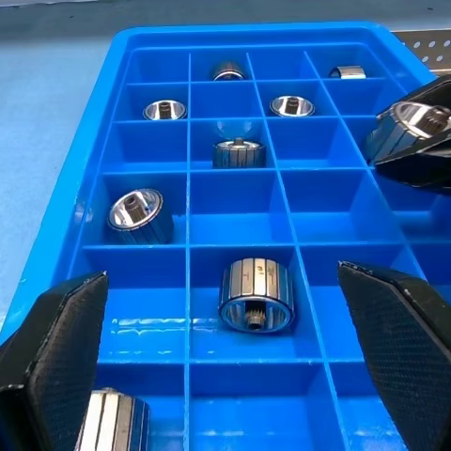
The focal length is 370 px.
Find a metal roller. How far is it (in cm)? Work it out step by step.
Position in the image: (256, 290)
Opposite edges: (256, 258), (256, 333)
Span in the image = 333 - 258 = 75 px
Physical span ≈ 3.4 cm
Depth = focal length × physical span / span in the image = 370 × 3.4 / 75 = 16.8 cm
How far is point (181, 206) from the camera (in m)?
0.23
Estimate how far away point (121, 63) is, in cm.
26.7
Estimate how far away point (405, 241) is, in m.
0.17
